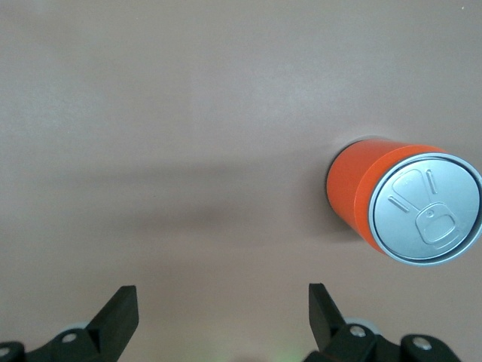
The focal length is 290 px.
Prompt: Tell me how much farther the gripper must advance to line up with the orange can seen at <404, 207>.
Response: 23.9 centimetres.

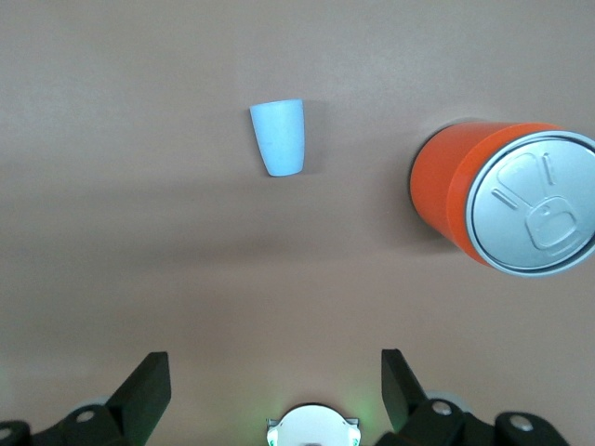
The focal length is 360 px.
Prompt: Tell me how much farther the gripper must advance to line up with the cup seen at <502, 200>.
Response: 23.2 centimetres.

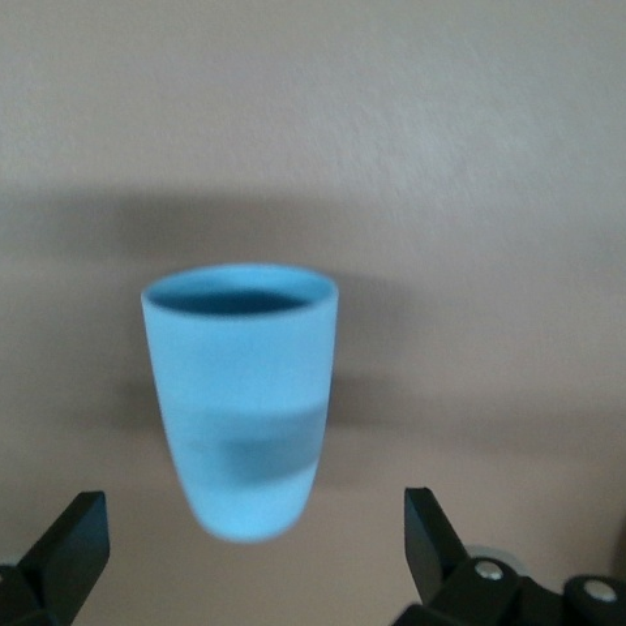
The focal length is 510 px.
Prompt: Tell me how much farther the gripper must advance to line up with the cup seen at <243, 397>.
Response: 2.7 centimetres.

